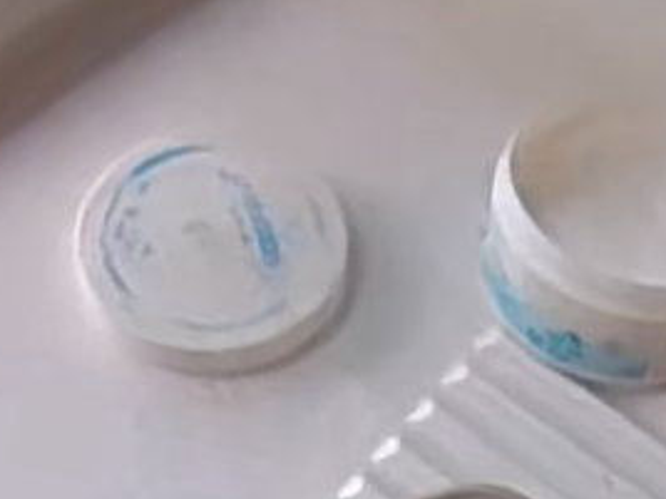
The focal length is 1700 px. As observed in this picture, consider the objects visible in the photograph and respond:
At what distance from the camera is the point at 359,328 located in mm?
591

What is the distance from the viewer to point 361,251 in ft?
1.978

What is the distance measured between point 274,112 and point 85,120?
0.071 m

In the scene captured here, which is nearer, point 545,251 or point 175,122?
point 545,251

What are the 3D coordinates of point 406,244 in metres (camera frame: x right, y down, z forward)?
(0.026, -0.002, 0.605)

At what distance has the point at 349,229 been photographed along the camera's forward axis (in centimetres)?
60.6

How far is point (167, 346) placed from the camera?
0.576 meters

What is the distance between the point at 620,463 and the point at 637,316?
52mm

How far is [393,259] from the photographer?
60.3 cm

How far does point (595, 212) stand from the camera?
1.878ft

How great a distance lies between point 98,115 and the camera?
0.634m

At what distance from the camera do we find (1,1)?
0.645m

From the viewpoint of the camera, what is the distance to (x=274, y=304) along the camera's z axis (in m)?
0.586

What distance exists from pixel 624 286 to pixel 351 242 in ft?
0.328

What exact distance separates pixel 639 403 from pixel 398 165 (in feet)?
0.394

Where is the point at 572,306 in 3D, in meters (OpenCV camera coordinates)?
(0.078, 0.019, 0.560)

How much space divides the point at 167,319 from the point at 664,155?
0.179m

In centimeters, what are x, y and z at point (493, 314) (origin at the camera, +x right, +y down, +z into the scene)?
(5.6, 2.3, 59.9)

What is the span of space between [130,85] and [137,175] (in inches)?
1.98

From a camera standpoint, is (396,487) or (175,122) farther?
(175,122)
